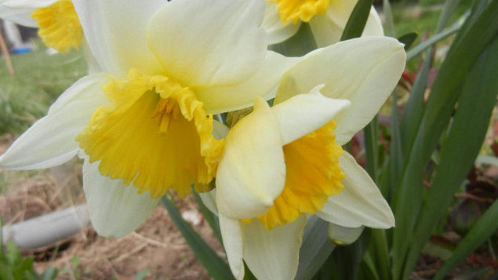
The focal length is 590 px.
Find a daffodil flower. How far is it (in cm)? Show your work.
Location: (304, 157)
Endpoints: (236, 277), (372, 37)
Size in pixels = √((372 - 236)² + (277 - 37)²) = 276 px
Actual size ≈ 9.6 cm
Depth = focal length × actual size / size in pixels = 590 × 9.6 / 276 = 20.5 cm
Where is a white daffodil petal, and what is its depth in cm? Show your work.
Location: (349, 78)
Endpoints: (277, 96), (404, 64)
Size in pixels = √((404 - 277)² + (96 - 64)²) = 131 px
Actual size ≈ 4.5 cm
Depth = focal length × actual size / size in pixels = 590 × 4.5 / 131 = 20.3 cm
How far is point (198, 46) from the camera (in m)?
0.198
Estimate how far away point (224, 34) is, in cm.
19.4
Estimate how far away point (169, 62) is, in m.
0.204
